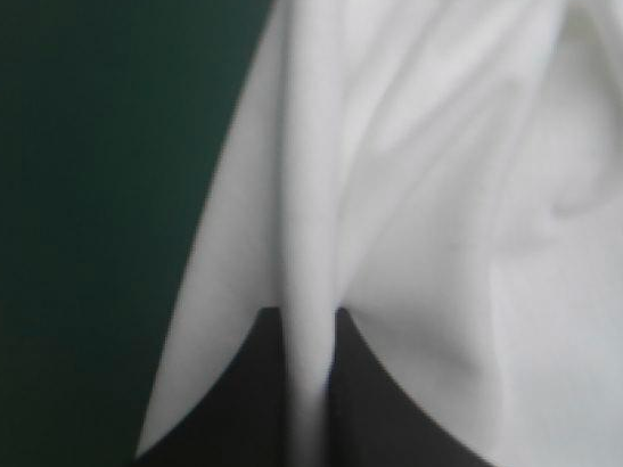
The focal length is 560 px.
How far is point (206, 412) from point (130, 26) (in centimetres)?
11.7

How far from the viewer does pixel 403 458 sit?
70 millimetres

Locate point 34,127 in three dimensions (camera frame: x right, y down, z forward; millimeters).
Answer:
(-77, -30, 154)

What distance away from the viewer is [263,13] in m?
0.153

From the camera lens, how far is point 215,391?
0.285 ft

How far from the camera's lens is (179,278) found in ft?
0.493

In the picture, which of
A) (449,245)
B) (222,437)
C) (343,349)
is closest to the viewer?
(222,437)

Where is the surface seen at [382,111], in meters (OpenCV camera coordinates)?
(0.018, -0.031, 0.143)

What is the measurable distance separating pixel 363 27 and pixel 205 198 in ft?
0.205

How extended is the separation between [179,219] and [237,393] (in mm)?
75

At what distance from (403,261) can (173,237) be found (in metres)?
0.061

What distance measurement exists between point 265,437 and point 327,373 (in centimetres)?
2.2

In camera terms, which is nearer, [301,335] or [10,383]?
[301,335]

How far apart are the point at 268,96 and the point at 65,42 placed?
6.1 centimetres

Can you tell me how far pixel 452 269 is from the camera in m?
0.135

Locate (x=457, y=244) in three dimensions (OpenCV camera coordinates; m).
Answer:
(0.035, 0.002, 0.136)

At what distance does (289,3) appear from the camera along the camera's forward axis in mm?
150

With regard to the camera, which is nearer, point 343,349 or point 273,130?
point 343,349

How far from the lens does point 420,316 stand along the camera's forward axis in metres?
0.134

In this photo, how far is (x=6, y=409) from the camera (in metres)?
0.151

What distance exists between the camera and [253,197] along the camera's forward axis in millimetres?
142

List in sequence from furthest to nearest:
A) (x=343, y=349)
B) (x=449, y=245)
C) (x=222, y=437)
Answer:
(x=449, y=245) → (x=343, y=349) → (x=222, y=437)
